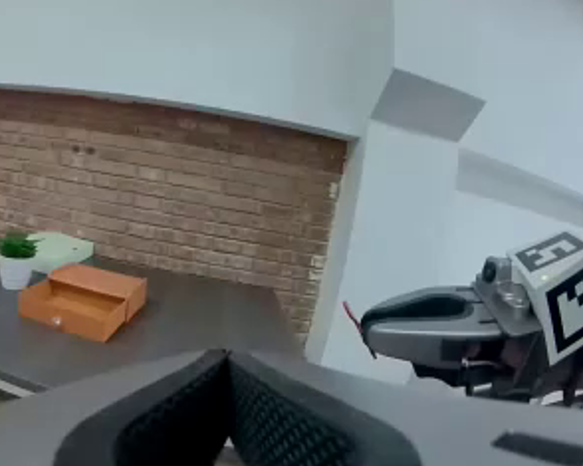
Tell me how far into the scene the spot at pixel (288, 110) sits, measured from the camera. 1.069 m.
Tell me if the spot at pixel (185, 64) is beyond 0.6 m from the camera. Yep.
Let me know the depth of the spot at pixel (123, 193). 1.105 m.
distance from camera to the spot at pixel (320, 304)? 1.295 m.
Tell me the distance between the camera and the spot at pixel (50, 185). 1.024 m.
